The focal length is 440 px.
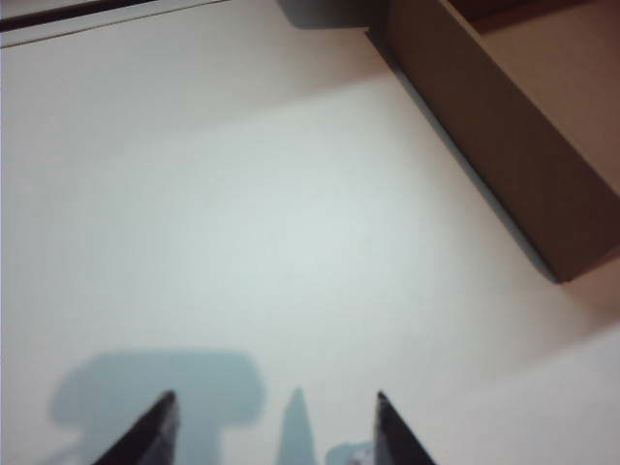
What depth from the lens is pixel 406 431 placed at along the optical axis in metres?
0.083

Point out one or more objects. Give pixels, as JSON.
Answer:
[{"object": "paper ball", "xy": [349, 453]}]

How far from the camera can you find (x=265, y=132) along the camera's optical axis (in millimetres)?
259

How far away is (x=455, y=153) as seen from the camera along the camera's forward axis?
25.6 cm

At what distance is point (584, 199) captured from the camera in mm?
185

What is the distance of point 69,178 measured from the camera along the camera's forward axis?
9.44 inches

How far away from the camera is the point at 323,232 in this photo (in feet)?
0.754

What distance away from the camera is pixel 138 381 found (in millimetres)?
193

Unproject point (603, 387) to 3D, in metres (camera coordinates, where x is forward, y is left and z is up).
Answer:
(0.199, -0.129, -0.069)

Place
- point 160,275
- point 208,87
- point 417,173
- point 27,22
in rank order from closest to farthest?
1. point 160,275
2. point 417,173
3. point 208,87
4. point 27,22

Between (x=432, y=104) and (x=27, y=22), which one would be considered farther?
(x=27, y=22)

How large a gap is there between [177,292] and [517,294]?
0.166 meters

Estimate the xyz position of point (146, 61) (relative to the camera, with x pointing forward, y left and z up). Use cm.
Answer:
(28.2, 10.9, 11.0)

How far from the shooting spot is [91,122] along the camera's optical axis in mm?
258

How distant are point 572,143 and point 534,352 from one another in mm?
95

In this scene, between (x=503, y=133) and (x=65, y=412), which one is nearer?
(x=65, y=412)

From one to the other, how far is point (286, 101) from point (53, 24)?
0.560ft

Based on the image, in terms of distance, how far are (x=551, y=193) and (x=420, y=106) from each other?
0.336ft
